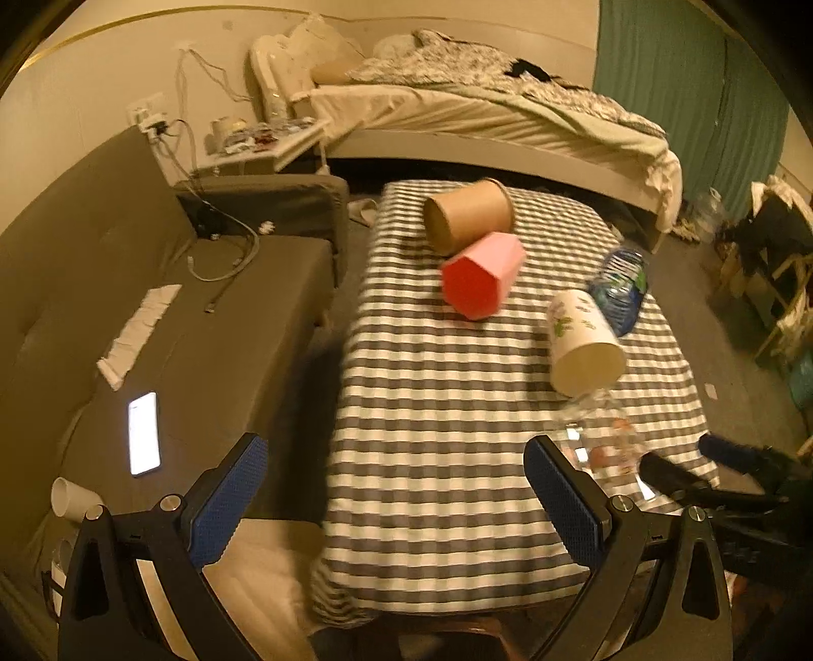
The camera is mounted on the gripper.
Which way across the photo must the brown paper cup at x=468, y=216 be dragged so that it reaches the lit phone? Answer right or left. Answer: Left.
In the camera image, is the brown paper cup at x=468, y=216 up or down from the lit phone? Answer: Up.
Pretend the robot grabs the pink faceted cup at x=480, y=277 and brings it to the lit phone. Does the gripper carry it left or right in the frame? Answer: Left.
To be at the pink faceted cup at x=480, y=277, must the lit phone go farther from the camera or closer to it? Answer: Closer.
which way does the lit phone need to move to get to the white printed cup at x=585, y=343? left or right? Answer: Right.
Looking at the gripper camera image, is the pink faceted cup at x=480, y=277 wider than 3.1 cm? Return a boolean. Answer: True
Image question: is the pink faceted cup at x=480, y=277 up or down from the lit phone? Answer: Up.
